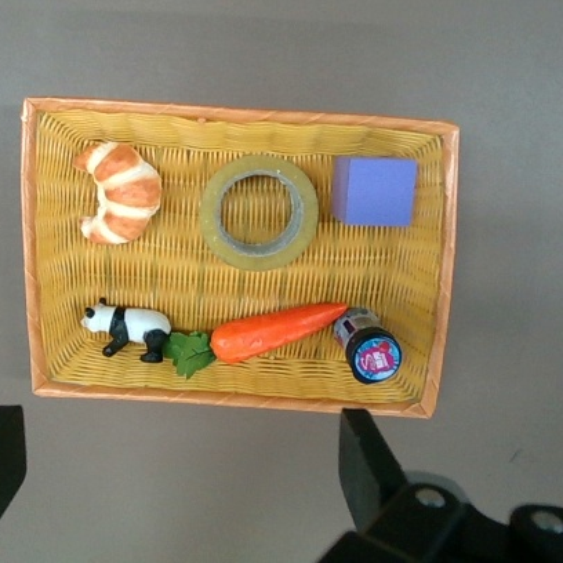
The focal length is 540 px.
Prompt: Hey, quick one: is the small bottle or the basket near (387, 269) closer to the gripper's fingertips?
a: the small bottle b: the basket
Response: a: the small bottle

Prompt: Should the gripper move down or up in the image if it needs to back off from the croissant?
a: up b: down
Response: b: down

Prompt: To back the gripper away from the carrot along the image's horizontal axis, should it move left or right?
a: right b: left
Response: b: left

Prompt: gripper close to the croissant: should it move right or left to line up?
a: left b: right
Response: a: left

